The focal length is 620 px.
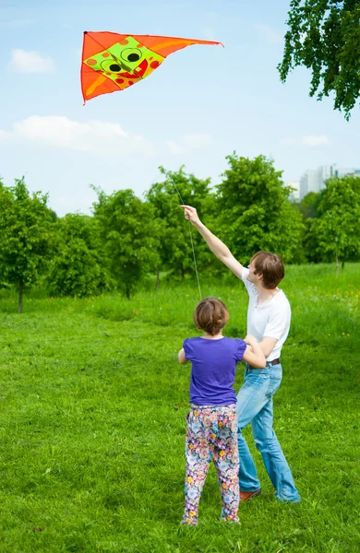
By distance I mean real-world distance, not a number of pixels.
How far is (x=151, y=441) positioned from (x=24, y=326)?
9725 millimetres

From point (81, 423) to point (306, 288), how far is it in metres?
18.9

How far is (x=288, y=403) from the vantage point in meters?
8.38

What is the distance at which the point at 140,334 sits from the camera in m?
14.6

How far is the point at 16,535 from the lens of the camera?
450 cm

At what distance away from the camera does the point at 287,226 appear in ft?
91.1

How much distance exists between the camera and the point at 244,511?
4.84 metres

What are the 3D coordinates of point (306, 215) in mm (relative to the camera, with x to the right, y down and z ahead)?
(13995, -6818, 69375)

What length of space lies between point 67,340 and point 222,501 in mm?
9358

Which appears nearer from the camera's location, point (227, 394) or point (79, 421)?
point (227, 394)

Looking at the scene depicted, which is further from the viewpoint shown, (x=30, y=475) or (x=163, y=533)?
(x=30, y=475)

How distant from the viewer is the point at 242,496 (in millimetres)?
5016

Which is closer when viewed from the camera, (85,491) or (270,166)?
(85,491)

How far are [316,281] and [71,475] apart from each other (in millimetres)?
22786

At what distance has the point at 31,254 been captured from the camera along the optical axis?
19.2m

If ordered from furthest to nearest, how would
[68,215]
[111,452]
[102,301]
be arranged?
[68,215]
[102,301]
[111,452]

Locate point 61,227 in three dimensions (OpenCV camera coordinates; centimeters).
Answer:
(-499, -208, 2628)

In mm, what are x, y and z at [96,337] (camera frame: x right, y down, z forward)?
(-1871, 1375, 13992)

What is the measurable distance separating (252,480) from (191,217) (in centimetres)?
219

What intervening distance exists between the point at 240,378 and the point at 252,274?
19.1ft

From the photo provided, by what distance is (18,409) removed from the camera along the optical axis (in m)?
8.08

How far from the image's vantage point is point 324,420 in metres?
7.57

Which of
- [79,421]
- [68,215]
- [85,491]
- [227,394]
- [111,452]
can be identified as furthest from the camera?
[68,215]
